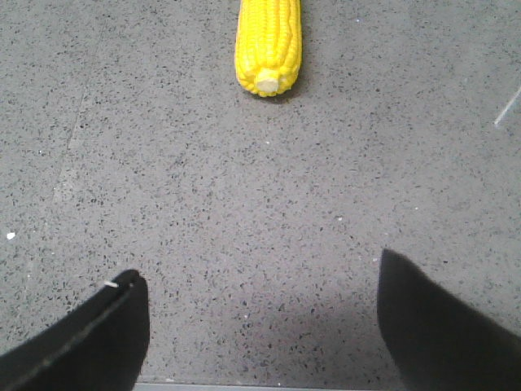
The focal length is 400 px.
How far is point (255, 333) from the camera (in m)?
0.238
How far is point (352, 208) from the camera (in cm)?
27.6
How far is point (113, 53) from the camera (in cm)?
34.4
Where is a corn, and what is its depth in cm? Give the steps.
Position in the image: (269, 44)
Edges: (235, 48), (301, 48)
Apparent size = 301 - 235 = 66 px
Actual size ~ 5.0 cm
Distance from the camera = focal length * actual size / apparent size = 400 * 5.0 / 66 = 30.3 cm
